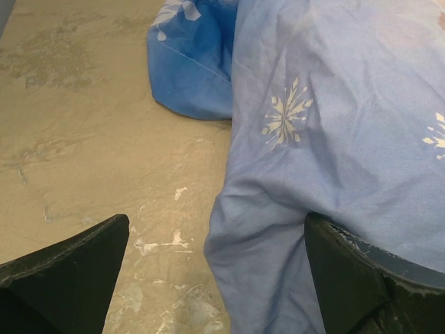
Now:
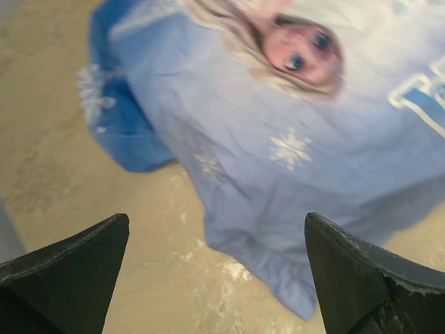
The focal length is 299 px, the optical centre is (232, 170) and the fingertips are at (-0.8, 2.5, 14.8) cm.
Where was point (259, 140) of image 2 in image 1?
[413, 104]
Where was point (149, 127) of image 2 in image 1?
[220, 64]
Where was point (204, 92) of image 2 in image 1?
[351, 11]
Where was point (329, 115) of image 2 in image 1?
out of view
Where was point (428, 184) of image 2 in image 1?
out of view
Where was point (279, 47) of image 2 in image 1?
out of view
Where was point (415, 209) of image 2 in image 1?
out of view
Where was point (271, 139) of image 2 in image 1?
[434, 115]
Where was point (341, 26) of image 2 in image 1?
out of view
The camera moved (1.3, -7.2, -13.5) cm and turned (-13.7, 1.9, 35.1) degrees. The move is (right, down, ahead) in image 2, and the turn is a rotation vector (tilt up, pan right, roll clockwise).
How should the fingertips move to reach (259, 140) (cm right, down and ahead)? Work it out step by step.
In image 1: (413, 104)
Lens distortion: small
Without the rotation = (413, 104) rotated by (13.7, -1.9, -35.1) degrees = (322, -75)
Parallax in y = -75 - 140 = -215 px
Pixels from centre = -75 - 170 = -245 px
Depth = (focal length * move down - pixels from centre * move ahead) / parallax = (299 * (-7.2) - (-245) * (-13.5)) / (-215) = (-2152.8 - 3307.5) / (-215) = -5460.3 / (-215) = 25.4 cm
Right of the camera = (x - centre x) * depth / focal length = (259 - 232) * 25.4 / 299 = 2.3 cm
Down from the camera = (y - centre y) * depth / focal length = (140 - 170) * 25.4 / 299 = -2.5 cm
Offset = (right, down, depth) - fingertips = (2.3, -2.5, 25.4) - (-0.8, 2.5, 14.8) = (3.1, -5.0, 10.6) cm
Between the fingers? no
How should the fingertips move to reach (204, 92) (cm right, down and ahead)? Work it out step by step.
In image 1: (351, 11)
Lens distortion: small
Without the rotation = (351, 11) rotated by (13.7, -1.9, -35.1) degrees = (205, -139)
Parallax in y = -139 - 92 = -231 px
Pixels from centre = -139 - 170 = -309 px
Depth = (focal length * move down - pixels from centre * move ahead) / parallax = (299 * (-7.2) - (-309) * (-13.5)) / (-231) = (-2152.8 - 4171.5) / (-231) = -6324.3 / (-231) = 27.4 cm
Right of the camera = (x - centre x) * depth / focal length = (204 - 232) * 27.4 / 299 = -2.6 cm
Down from the camera = (y - centre y) * depth / focal length = (92 - 170) * 27.4 / 299 = -7.1 cm
Offset = (right, down, depth) - fingertips = (-2.6, -7.1, 27.4) - (-0.8, 2.5, 14.8) = (-1.8, -9.6, 12.6) cm
Between the fingers? no
